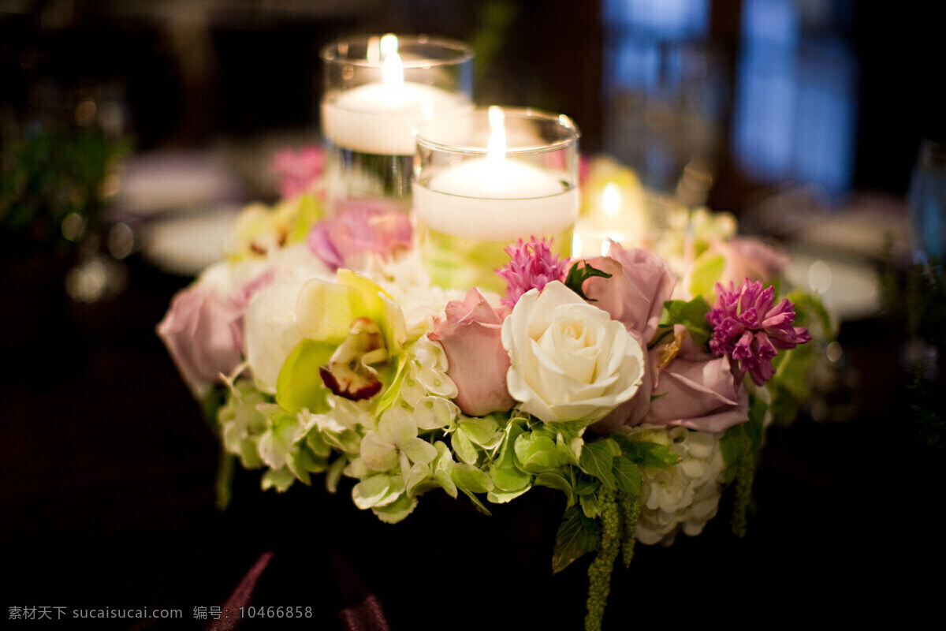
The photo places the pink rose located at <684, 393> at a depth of 0.603 metres.
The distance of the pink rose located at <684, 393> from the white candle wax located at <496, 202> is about 0.132 metres.
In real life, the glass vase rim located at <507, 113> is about 0.086 metres long.
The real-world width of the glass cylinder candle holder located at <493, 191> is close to 0.099 metres.
